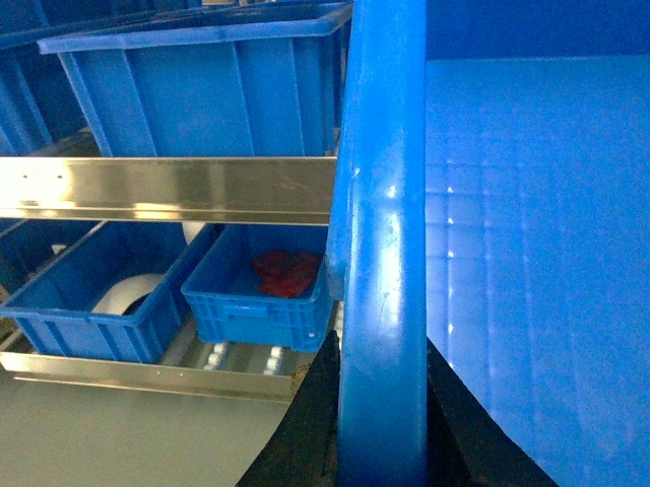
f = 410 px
Query: How far off is the blue crate seen at (202, 91) from whoever took this picture? Use a full sentence.
Result: The distance between the camera and the blue crate seen at (202, 91) comes out to 0.483 m.
Query: In terms of distance to the camera, which is greater: the spot at (168, 123) or the spot at (453, 137)? Use a full sentence.
Result: Of the spot at (168, 123) and the spot at (453, 137), the more distant from the viewpoint is the spot at (168, 123).
Query: How far away does the spot at (432, 359) sit from the point where this was shot? Use a full sentence.
Result: As far as I can tell, the spot at (432, 359) is 0.082 m from the camera.
